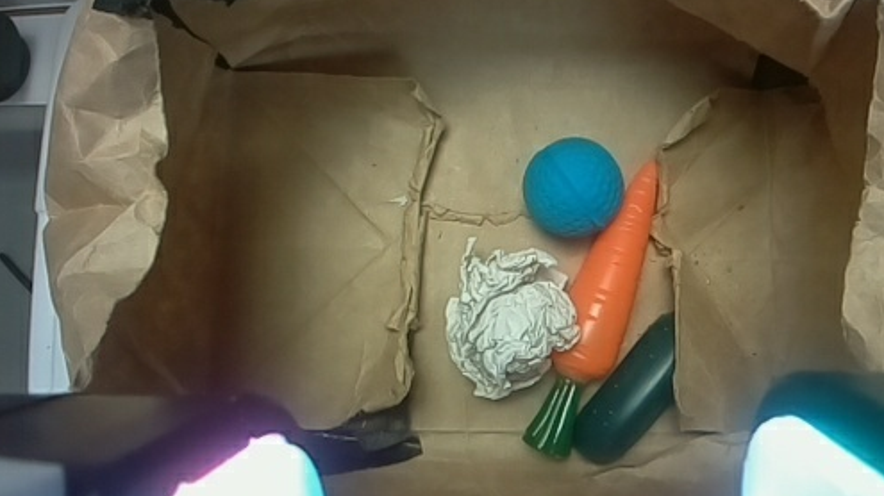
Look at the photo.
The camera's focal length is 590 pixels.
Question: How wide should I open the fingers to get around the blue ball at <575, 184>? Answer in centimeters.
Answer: I'd say 3.9 centimeters.

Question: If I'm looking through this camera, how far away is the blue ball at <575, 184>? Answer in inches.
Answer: The depth is 8.6 inches.

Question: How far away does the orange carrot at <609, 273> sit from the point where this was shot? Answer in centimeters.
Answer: Roughly 23.2 centimeters.

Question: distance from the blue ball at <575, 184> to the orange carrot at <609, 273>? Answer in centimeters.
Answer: approx 3.9 centimeters

